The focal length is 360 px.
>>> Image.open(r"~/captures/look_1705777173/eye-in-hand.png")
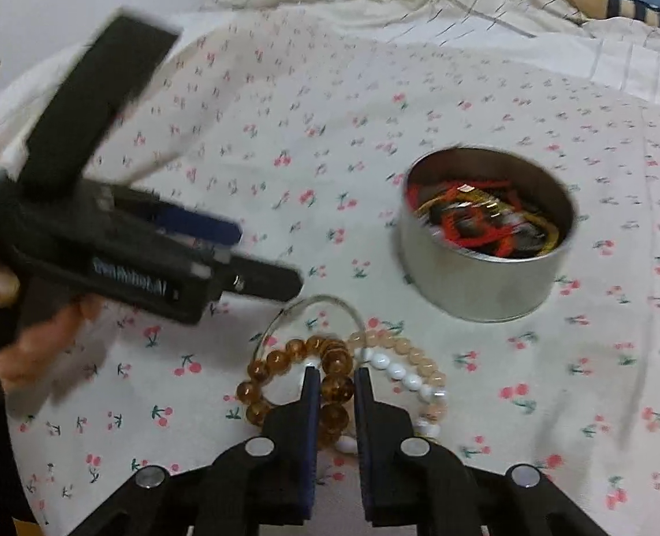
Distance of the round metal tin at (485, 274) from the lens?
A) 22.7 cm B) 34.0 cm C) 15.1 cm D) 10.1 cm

C

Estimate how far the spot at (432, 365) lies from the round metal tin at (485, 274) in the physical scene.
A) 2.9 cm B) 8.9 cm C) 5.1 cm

C

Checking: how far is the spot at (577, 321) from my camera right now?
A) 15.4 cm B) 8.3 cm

A

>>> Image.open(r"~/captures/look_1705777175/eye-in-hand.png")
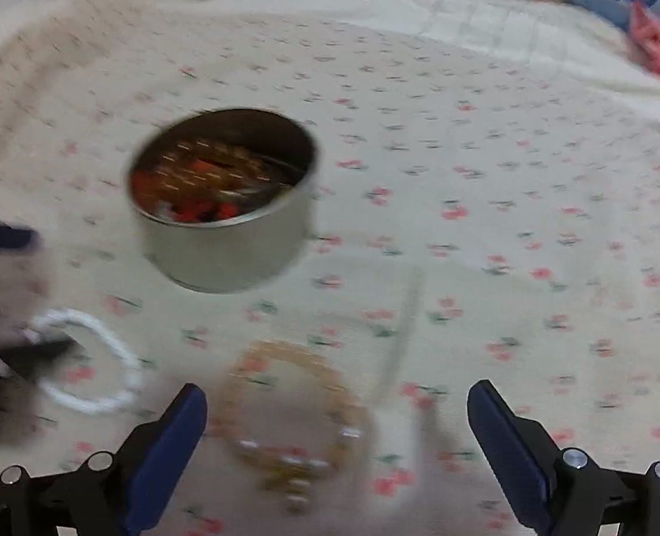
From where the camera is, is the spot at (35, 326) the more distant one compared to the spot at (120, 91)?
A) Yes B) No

B

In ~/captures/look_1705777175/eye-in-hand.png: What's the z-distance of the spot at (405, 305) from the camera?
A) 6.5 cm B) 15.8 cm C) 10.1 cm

B

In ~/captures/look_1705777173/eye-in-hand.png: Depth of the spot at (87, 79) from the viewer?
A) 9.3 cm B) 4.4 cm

A

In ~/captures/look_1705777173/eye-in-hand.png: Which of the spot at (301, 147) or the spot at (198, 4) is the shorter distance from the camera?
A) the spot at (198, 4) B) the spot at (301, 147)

B

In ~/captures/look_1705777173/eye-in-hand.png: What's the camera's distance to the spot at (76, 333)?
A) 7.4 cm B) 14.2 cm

B

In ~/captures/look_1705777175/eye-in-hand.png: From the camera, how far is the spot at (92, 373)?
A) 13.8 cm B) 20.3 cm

A

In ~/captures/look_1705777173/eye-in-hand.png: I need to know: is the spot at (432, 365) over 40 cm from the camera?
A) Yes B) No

B

